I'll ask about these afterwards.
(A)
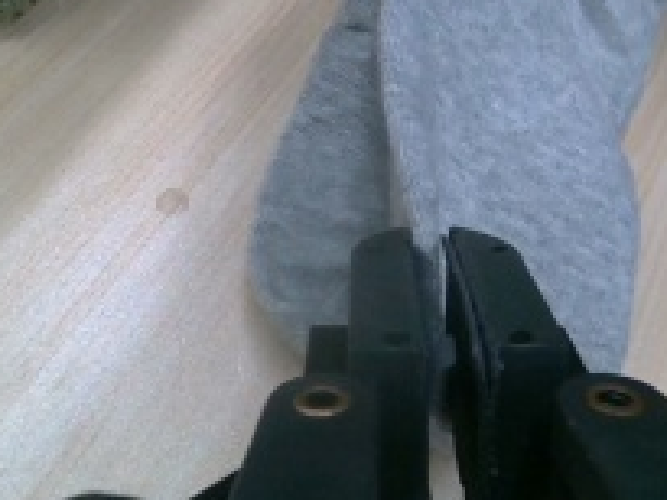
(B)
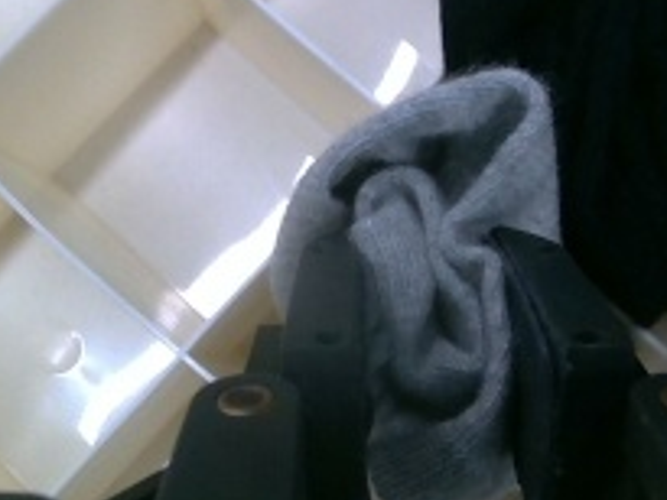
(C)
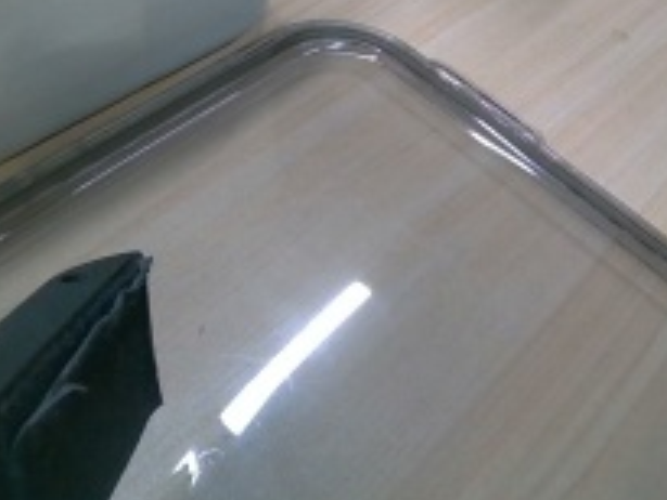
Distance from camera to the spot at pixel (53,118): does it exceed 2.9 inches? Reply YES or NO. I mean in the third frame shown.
YES
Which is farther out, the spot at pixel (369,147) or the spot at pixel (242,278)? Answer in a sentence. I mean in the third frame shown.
The spot at pixel (369,147) is further.
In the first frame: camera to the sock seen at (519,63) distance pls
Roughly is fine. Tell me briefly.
Maybe 6 inches.
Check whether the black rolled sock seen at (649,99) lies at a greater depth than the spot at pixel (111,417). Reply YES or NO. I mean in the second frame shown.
NO
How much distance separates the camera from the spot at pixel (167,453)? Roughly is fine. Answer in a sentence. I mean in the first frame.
It's roughly 5 inches from the lens.
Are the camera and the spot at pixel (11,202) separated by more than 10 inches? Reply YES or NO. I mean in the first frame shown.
NO
